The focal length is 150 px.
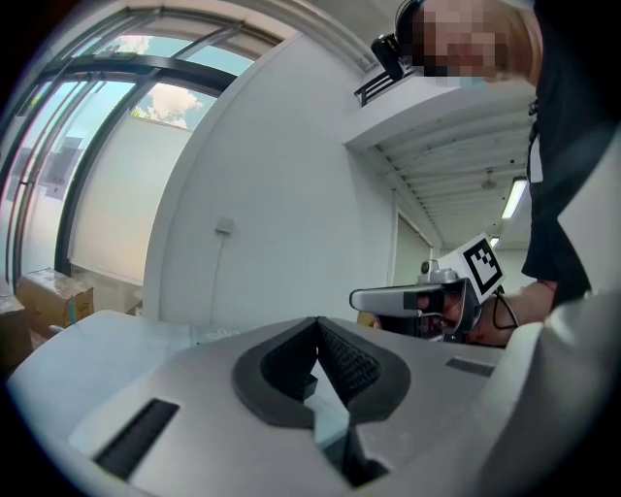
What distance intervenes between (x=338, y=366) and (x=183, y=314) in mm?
934

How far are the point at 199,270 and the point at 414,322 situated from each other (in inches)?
35.66

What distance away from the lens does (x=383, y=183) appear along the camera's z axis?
1867 millimetres

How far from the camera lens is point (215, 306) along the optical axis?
0.710 m

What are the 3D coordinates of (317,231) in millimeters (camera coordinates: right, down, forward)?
(43, -121, 1147)

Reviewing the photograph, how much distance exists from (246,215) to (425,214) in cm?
359.7

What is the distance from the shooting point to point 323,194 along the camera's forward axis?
118.9 centimetres

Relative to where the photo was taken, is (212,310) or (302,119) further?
(302,119)

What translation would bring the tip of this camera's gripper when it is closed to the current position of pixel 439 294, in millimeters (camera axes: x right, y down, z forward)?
(136, 1, 21)

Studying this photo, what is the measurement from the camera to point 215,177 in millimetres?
716

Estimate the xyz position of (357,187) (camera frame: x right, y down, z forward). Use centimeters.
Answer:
(48.8, -63.7, 147.8)

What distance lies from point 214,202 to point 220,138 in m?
0.436

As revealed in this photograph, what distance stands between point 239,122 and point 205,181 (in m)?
0.499

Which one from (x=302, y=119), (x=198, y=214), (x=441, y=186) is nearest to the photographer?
(x=198, y=214)

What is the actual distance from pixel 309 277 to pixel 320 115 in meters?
1.570

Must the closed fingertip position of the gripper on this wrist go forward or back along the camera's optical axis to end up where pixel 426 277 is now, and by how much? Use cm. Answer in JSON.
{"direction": "forward", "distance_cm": 6.7}

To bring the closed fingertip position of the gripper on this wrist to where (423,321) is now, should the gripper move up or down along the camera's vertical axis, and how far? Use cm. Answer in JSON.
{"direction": "down", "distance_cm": 4.2}

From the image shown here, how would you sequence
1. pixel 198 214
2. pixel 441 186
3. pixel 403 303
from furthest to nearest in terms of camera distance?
pixel 441 186 > pixel 198 214 > pixel 403 303

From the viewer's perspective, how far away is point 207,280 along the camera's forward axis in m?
0.694

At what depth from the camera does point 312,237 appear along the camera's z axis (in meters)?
1.118

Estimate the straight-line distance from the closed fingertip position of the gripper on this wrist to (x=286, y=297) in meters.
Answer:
0.939

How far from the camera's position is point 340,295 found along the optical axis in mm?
1294

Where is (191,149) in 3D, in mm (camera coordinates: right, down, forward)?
(-695, -564, 604)

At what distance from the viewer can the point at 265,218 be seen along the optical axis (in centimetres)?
90.0

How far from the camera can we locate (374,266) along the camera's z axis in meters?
1.645

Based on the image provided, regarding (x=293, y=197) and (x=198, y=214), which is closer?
(x=198, y=214)

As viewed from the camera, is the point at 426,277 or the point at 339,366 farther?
the point at 426,277
